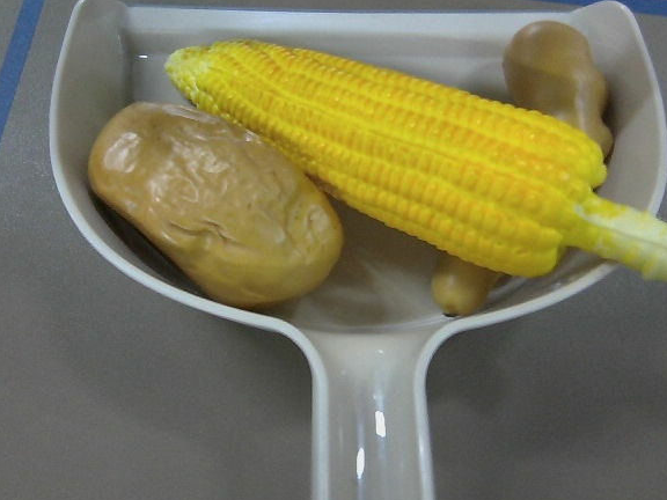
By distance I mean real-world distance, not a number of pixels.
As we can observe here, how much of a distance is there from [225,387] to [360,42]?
0.164 m

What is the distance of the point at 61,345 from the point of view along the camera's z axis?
0.712 feet

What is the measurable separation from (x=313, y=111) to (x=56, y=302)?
0.437 feet

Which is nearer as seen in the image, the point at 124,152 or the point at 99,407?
the point at 124,152

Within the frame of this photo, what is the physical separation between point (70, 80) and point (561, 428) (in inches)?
9.11

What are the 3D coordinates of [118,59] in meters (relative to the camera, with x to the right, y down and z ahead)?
(-0.094, -0.084, 0.235)

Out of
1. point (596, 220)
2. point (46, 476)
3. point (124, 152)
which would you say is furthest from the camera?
point (46, 476)

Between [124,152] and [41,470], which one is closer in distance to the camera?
[124,152]

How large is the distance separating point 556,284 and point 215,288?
0.110 meters

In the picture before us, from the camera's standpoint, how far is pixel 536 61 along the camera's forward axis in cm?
20.8

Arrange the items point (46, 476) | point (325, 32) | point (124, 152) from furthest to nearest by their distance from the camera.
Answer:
point (325, 32), point (46, 476), point (124, 152)

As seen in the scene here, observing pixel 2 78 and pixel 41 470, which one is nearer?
pixel 41 470

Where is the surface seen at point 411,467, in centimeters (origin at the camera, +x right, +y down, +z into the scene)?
(2.1, 5.7, 14.3)

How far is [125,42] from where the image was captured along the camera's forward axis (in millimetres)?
239

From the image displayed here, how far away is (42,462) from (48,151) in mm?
132

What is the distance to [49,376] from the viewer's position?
0.701ft

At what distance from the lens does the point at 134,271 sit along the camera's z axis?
166 millimetres

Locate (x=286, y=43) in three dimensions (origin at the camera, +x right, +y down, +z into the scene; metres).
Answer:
(-0.021, -0.095, 0.247)

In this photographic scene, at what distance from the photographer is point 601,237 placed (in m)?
0.155

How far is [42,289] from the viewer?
8.77 inches

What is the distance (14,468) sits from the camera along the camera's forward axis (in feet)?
0.669

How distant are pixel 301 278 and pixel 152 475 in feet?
0.329

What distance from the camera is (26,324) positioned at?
0.718 feet
